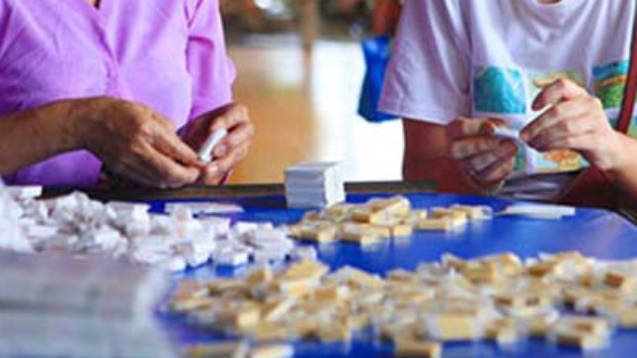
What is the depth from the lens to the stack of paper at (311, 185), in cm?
206.4
